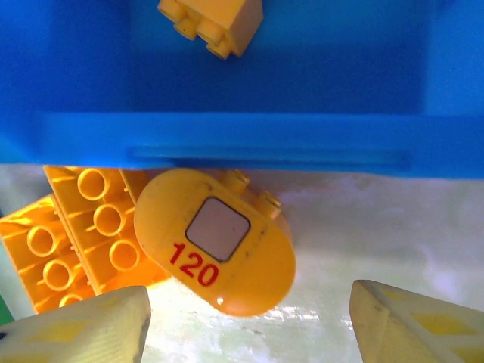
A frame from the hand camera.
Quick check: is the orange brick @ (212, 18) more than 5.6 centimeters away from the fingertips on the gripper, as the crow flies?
yes
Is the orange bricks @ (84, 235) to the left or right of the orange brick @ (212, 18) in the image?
left
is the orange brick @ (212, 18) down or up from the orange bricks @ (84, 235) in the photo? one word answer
up
